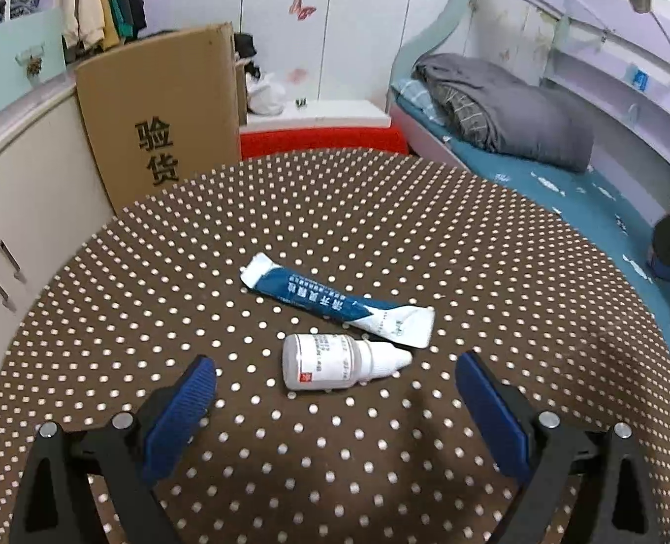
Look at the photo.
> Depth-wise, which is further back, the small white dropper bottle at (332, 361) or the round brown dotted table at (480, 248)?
The round brown dotted table
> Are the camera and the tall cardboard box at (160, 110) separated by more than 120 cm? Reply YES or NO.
NO
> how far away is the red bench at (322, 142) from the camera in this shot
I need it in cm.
118.9 cm
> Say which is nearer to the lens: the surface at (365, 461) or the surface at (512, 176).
The surface at (365, 461)
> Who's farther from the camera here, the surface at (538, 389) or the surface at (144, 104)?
The surface at (144, 104)
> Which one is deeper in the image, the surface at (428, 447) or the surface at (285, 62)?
The surface at (285, 62)
